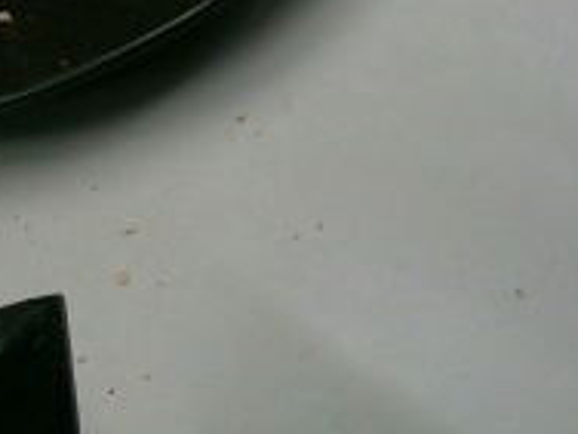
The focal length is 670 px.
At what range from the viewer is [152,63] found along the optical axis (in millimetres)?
193

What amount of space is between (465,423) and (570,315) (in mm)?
28

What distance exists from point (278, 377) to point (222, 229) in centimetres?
3.9

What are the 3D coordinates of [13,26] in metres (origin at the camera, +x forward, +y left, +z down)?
(0.201, 0.078, -0.054)

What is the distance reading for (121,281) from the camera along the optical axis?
0.15 m

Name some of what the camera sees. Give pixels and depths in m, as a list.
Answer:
- plate [35,35]: 0.192 m

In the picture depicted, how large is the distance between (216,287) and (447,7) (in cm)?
9.7

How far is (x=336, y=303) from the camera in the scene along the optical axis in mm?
132

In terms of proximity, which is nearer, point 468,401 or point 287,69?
point 468,401

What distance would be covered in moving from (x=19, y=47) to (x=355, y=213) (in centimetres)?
10.5

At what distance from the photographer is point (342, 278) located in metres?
0.14

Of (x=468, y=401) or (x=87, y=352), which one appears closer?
(x=468, y=401)

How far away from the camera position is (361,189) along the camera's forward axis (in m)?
0.15

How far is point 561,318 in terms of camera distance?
0.12m

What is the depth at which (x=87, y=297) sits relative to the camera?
0.487 ft

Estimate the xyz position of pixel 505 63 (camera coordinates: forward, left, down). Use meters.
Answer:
(0.160, -0.052, -0.037)

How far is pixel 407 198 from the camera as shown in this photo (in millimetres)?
143

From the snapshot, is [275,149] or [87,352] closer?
[87,352]
